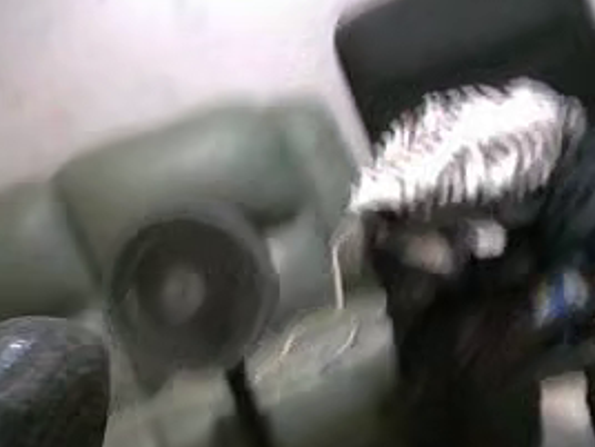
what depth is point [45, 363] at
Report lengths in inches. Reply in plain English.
The range from the camera to point [45, 363] is 3.3 in.
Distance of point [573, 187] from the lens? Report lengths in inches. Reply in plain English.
Measured from the camera, point [573, 187] is 44.5 in away.
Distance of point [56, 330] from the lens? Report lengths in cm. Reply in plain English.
Looking through the camera, point [56, 330] is about 9.3 cm away.
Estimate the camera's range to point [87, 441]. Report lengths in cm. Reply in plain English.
The depth of point [87, 441] is 9.1 cm.
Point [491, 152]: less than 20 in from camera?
No
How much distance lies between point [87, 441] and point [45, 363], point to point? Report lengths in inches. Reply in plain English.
The Euclidean distance from point [87, 441] to point [45, 363] measures 0.4 in.
